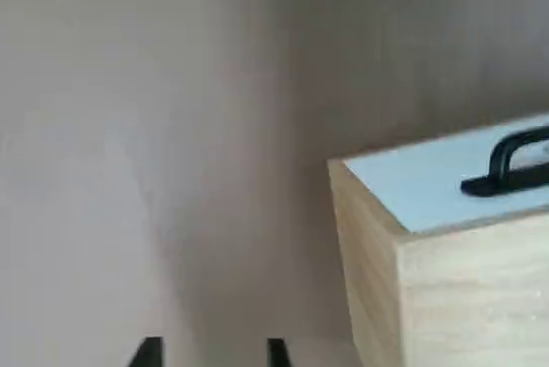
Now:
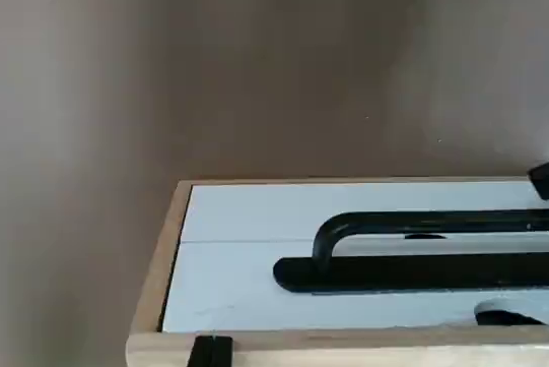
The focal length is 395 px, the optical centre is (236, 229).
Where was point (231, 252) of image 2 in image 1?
[418, 187]
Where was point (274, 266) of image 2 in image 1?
[461, 187]
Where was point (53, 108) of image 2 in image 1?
[226, 122]
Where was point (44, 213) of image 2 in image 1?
[222, 209]
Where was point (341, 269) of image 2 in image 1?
[515, 178]
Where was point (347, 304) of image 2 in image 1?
[534, 195]
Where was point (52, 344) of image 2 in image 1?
[230, 321]
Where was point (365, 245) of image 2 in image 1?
[526, 159]
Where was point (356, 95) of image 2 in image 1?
[467, 59]
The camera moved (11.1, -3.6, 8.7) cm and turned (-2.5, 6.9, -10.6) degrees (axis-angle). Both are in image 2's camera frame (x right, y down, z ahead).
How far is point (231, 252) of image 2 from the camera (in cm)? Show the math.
In image 1: (418, 187)
Lens distortion: small
Without the rotation = (418, 187) rotated by (2.5, -6.9, 10.6) degrees = (370, 200)
Parallax in x = 370 - 231 = 139 px
Pixels from centre = 370 - 236 = 134 px
Depth = (focal length · move right - pixels from centre · move ahead) / parallax = (395 · 11.1 - 134 · 8.7) / 139 = (4384.5 - 1165.8) / 139 = 3218.7 / 139 = 23.2 cm
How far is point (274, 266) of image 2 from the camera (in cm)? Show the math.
In image 1: (461, 187)
Lens distortion: small
Without the rotation = (461, 187) rotated by (2.5, -6.9, 10.6) degrees = (408, 208)
Parallax in x = 408 - 274 = 134 px
Pixels from centre = 408 - 236 = 172 px
Depth = (focal length · move right - pixels from centre · move ahead) / parallax = (395 · 11.1 - 172 · 8.7) / 134 = (4384.5 - 1496.4) / 134 = 2888.1 / 134 = 21.6 cm
